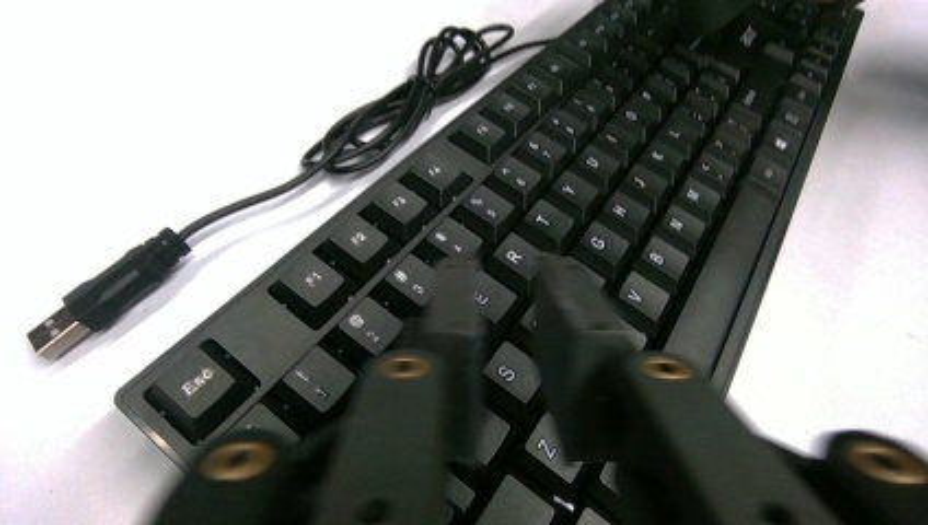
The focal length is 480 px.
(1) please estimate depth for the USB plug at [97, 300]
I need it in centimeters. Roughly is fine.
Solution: 13 centimeters
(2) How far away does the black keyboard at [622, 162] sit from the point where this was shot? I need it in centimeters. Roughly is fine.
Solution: 19 centimeters
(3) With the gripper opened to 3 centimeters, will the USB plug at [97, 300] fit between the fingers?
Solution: yes
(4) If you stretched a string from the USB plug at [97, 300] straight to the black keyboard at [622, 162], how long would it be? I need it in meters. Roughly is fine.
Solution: 0.18 meters
